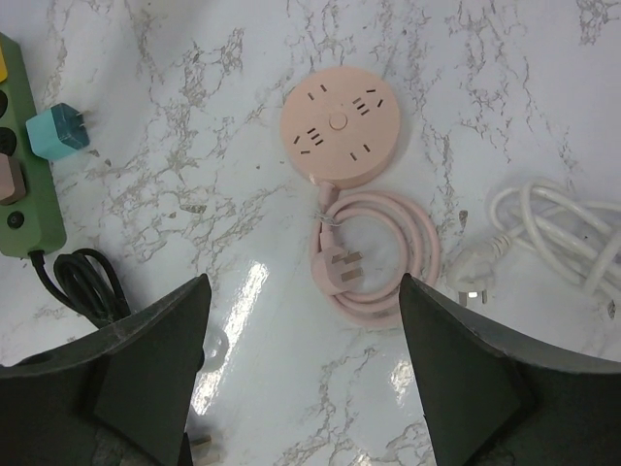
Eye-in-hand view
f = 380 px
Prompt: What's the distance to the spot at pixel column 474, row 134 from the camera position (millimetres)? Return JSON.
Response: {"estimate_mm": 325}

Prompt: What's the distance to the round pink socket at column 340, row 121 from the camera position (millimetres)? Return JSON.
Response: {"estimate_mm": 315}

Prompt: What's the distance to the white plug at column 475, row 277 from the camera position (millimetres)? Return JSON.
Response: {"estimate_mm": 278}

